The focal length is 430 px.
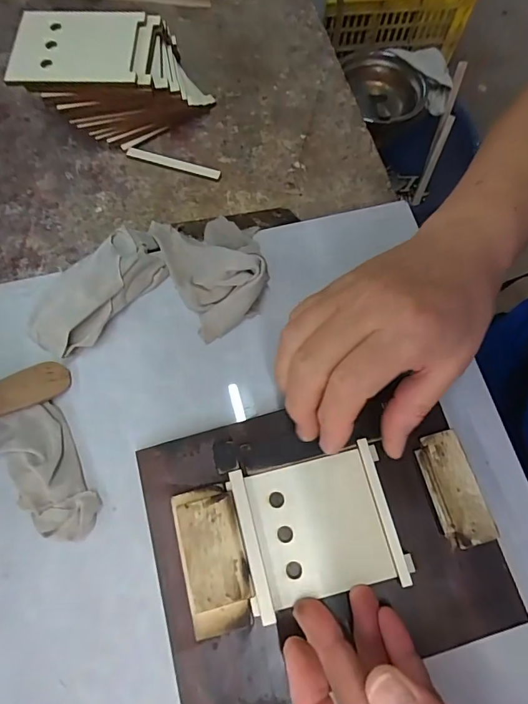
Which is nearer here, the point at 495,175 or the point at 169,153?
the point at 495,175

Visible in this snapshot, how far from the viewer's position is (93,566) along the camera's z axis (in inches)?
9.81

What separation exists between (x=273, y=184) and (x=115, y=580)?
0.303m

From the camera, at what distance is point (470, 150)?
3.221 feet

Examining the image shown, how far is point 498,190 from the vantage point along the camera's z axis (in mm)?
253

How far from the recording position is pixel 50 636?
236mm

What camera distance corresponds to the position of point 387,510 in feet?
0.814

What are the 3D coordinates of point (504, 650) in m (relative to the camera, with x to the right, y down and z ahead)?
(0.129, 0.160, 0.232)

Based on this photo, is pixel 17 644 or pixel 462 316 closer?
pixel 462 316

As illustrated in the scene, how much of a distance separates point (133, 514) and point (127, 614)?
5.2cm

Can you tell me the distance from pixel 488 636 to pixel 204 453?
184 millimetres

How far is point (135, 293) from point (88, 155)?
0.153 meters

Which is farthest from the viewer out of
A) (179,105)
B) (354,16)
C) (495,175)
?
(354,16)

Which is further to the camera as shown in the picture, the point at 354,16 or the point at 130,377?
the point at 354,16

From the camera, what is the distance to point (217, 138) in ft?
1.215

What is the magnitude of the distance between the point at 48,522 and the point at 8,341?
0.409ft

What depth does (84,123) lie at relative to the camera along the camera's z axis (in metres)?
0.340

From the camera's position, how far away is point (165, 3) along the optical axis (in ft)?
1.395

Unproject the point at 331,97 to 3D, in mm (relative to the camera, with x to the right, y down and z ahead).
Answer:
(60, -226, 384)

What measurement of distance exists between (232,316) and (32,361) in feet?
0.449

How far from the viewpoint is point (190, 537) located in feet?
0.782

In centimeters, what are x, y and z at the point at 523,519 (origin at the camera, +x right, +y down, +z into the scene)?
(15.6, 10.1, 26.0)

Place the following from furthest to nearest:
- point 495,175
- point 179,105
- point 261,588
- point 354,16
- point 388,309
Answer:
point 354,16
point 179,105
point 495,175
point 261,588
point 388,309
